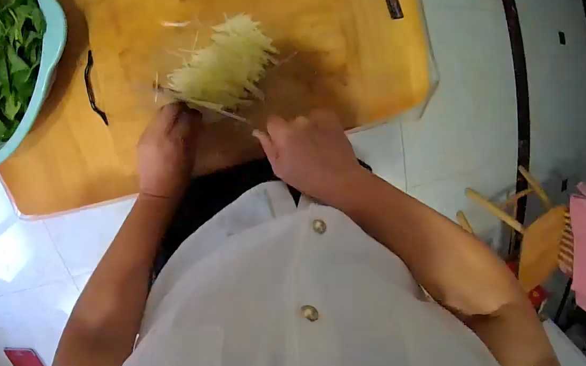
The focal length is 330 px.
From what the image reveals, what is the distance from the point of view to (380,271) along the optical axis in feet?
0.792

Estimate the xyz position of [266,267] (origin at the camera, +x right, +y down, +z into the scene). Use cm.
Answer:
(-1.7, 5.7, 21.4)

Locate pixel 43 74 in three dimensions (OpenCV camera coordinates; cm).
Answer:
(-27.6, -13.6, 27.9)

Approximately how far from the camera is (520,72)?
139.0cm

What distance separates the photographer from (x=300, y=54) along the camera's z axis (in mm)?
437

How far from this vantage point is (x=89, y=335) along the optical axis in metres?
0.246

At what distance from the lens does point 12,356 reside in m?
1.425

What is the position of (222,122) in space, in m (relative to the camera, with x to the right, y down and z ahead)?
(-0.095, -0.085, 0.438)

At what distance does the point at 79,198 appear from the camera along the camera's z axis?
0.441 meters

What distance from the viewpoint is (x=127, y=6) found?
1.198 feet

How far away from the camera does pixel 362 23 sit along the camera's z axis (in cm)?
45.5

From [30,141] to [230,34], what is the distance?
354 millimetres

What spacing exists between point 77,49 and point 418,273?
0.511m

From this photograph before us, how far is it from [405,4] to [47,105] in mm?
594

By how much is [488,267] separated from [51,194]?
2.002 ft

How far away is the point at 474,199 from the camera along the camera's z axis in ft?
5.246
